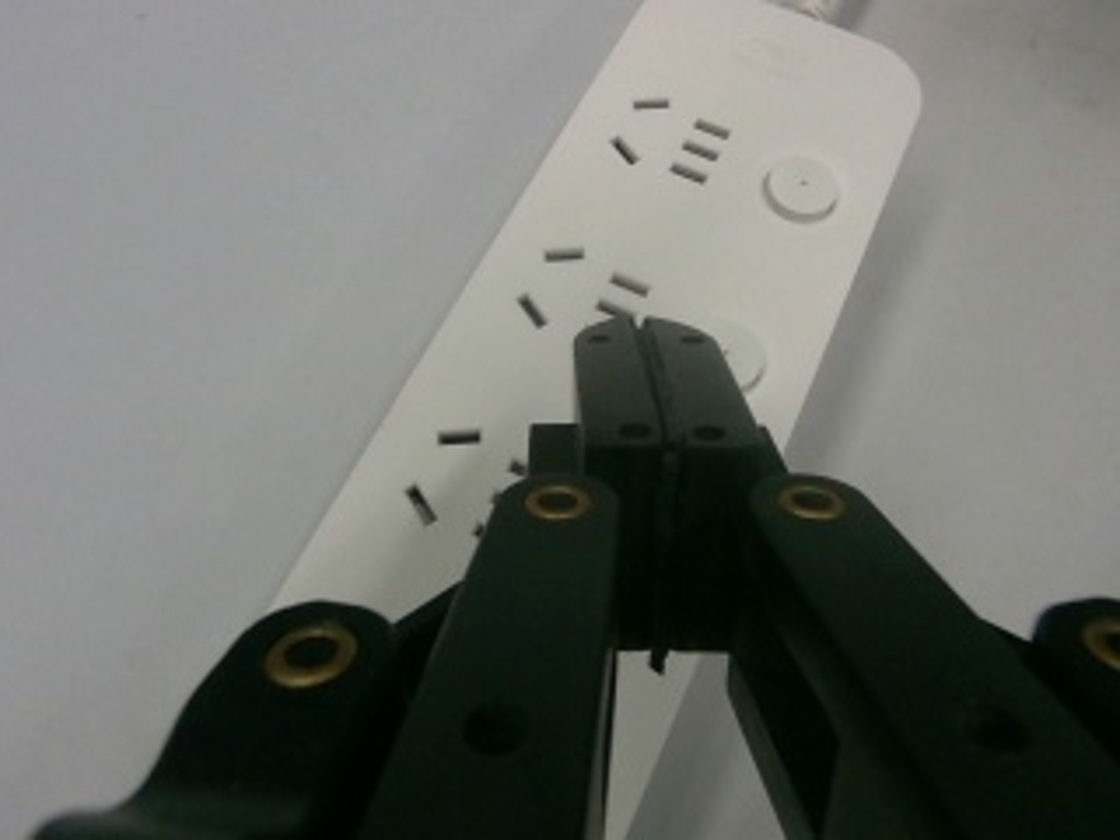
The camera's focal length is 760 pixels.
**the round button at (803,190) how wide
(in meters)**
About 0.015 meters.

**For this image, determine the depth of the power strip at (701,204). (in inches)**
That's 6.1 inches.

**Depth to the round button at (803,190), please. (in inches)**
Depth: 6.1 inches.

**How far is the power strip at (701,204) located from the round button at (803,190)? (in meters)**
About 0.021 meters apart.

